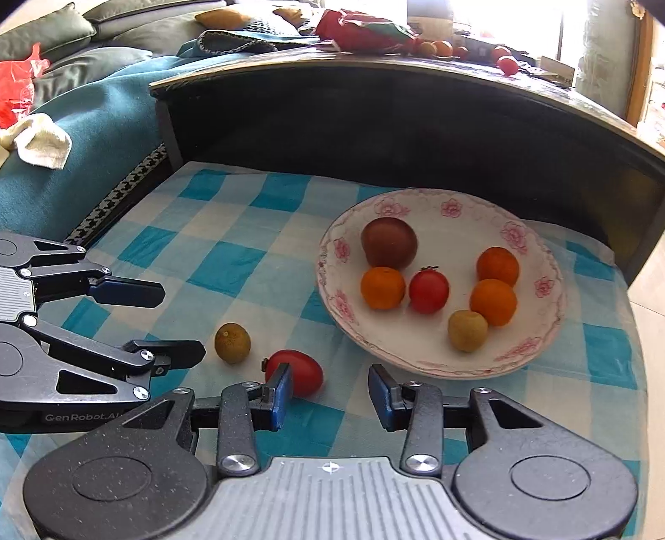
The depth of the spot at pixel (531, 505) is 3 centimeters.
Comparing the spot at pixel (293, 274) and the spot at pixel (503, 287), the more distant object is the spot at pixel (293, 274).
A straight line from the spot at pixel (503, 287) to the spot at pixel (531, 505) would be 17 centimeters long.
Looking at the spot at pixel (362, 249) and the spot at pixel (302, 359), what sits nearer the lens is the spot at pixel (302, 359).
The spot at pixel (406, 177) lies at a distance from the spot at pixel (362, 249) of about 11 centimeters.
The vector from the spot at pixel (231, 240) to the spot at pixel (293, 274) has a length of 8 centimeters.
